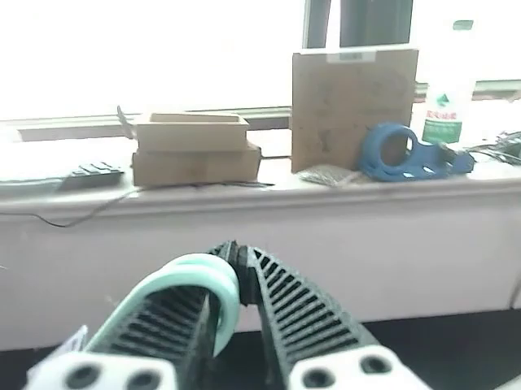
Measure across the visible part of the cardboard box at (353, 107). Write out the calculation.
Real size ≈ 18.3 cm
Endpoints: (292, 109), (411, 107)
Size in the image = sqrt((411 - 292)^2 + (109 - 107)^2) = 119 px
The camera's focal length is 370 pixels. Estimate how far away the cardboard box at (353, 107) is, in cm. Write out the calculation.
Depth = focal length * real size / size in the image = 370 * 18.3 / 119 = 56.9 cm
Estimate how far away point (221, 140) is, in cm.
52.2
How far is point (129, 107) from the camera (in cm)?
100.3
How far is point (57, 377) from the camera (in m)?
0.069
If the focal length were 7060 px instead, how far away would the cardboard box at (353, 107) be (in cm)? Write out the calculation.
Depth = focal length * real size / size in the image = 7060 * 18.3 / 119 = 1085.7 cm
